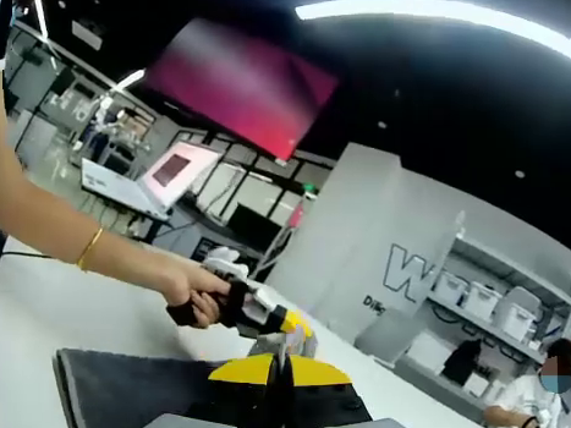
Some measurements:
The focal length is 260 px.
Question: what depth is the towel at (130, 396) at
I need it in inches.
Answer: It's 7.2 in away.

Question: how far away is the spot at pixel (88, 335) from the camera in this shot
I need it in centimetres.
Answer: I'd estimate 23.8 cm.

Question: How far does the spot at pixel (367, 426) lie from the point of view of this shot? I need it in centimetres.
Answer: 5.1 cm from the camera.

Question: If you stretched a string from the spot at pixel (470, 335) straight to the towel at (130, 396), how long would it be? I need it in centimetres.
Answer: About 322.8 cm, straight-line.

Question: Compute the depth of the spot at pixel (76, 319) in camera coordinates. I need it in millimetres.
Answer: 246 mm, roughly.

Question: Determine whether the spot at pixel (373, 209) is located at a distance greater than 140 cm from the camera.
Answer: Yes

